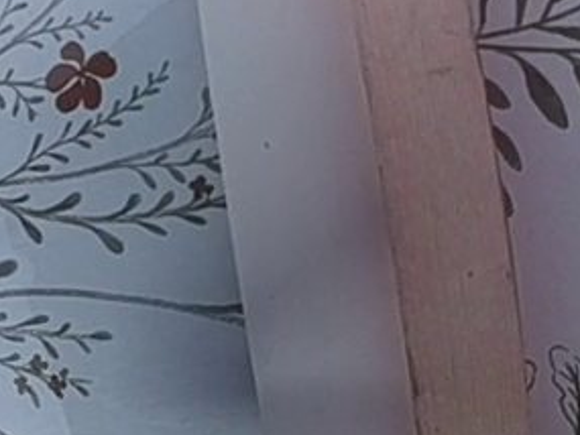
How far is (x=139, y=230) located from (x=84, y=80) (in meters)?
0.03

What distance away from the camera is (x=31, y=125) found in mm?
128

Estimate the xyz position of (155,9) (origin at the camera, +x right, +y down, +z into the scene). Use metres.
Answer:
(-0.024, -0.038, 0.120)

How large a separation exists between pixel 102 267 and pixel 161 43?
4.2 centimetres

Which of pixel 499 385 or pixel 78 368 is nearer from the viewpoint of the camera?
pixel 499 385

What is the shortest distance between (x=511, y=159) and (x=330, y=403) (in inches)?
1.92

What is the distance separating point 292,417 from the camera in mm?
113

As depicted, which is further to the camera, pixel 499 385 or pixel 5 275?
pixel 5 275

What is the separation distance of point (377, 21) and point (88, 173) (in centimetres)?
5.9

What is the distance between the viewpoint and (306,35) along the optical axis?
0.359 ft

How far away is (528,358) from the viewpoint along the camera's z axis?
0.343 feet

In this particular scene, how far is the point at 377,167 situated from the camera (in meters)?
0.11

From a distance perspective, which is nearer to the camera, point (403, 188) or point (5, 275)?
point (403, 188)

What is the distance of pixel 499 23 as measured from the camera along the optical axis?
0.342 ft

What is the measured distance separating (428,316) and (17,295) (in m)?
0.08

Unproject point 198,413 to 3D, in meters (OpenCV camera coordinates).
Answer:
(-0.016, 0.035, 0.120)

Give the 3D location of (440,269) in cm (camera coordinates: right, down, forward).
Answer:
(2.3, 0.8, 10.4)

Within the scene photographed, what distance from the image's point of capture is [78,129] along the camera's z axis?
12.5 centimetres

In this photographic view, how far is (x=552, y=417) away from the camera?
104 millimetres

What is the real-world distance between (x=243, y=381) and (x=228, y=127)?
0.142ft

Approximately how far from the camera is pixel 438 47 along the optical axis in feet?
0.34
